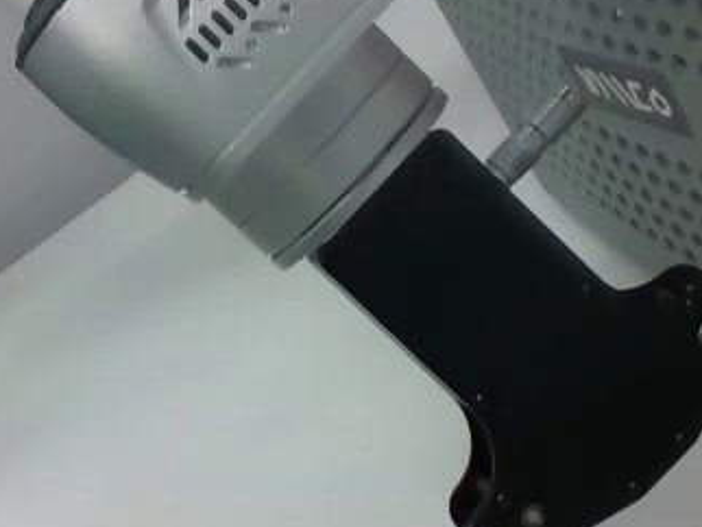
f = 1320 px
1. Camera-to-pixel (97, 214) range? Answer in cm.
78
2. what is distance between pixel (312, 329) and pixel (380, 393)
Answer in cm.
7
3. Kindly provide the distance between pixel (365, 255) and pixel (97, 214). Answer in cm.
52
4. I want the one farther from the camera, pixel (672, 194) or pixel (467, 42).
pixel (467, 42)
